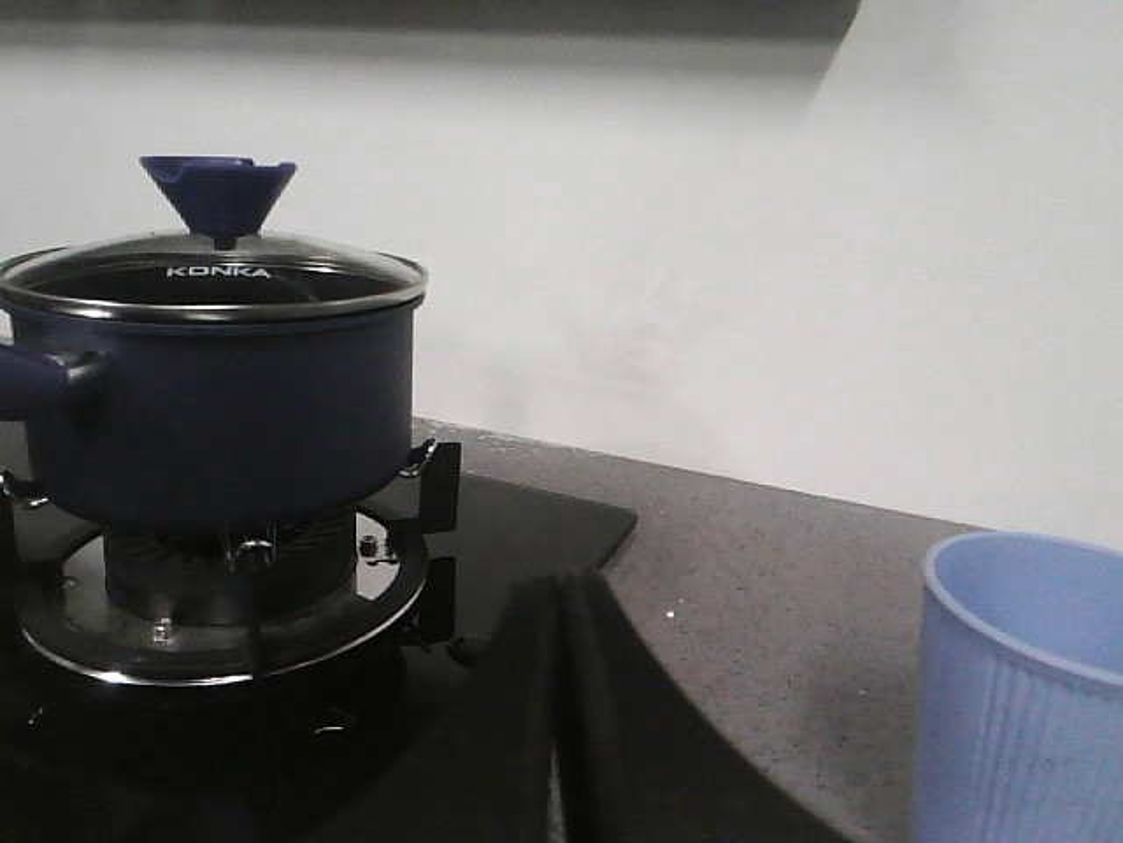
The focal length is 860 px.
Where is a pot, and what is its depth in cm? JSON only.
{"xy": [207, 378], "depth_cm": 30.7}
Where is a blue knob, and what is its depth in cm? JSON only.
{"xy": [223, 197], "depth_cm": 34.5}
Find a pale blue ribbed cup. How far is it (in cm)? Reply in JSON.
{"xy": [1020, 736], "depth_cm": 21.7}
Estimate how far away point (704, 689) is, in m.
0.365
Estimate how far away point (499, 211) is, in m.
0.588
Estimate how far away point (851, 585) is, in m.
0.461
